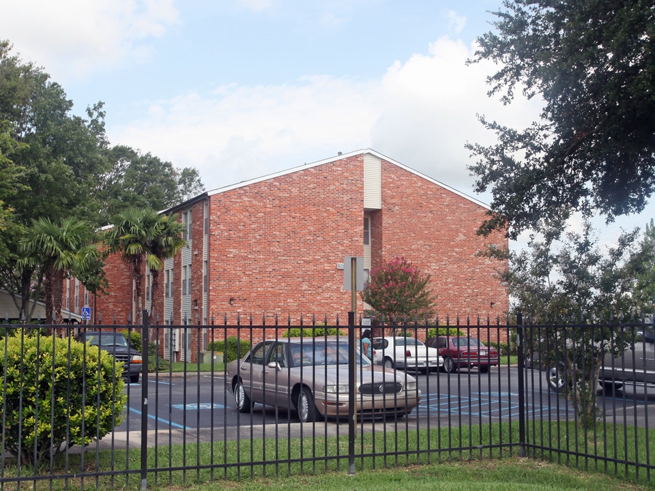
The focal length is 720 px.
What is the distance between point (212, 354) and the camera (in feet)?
26.2

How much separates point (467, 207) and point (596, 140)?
26.6m

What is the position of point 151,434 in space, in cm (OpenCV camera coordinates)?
(-266, 287, 1079)

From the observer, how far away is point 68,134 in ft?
130

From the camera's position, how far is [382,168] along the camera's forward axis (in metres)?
38.4

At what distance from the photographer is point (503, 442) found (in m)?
9.98

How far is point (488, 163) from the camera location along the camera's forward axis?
15304 millimetres

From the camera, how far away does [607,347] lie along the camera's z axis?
36.3 ft

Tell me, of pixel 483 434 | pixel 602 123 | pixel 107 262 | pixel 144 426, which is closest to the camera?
pixel 144 426

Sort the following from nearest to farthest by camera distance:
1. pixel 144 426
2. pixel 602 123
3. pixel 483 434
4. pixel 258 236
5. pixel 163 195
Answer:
pixel 144 426, pixel 483 434, pixel 602 123, pixel 258 236, pixel 163 195

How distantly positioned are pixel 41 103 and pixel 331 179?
16517 millimetres

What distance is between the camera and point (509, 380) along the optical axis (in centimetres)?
944

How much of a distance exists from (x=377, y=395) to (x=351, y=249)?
26.2 meters

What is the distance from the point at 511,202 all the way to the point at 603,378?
5.97 metres

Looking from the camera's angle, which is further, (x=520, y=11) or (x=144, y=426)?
(x=520, y=11)

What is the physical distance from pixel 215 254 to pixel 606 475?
2827 cm

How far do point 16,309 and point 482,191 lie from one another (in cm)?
3521

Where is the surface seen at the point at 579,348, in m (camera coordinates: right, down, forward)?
(3.71, 1.53, 10.81)

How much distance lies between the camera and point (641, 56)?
12.0m

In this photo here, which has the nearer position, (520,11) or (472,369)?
(520,11)

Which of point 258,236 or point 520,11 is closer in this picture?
point 520,11

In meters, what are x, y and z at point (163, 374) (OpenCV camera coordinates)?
(-5.68, 4.48, 24.64)

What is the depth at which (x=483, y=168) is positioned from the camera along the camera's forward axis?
604 inches
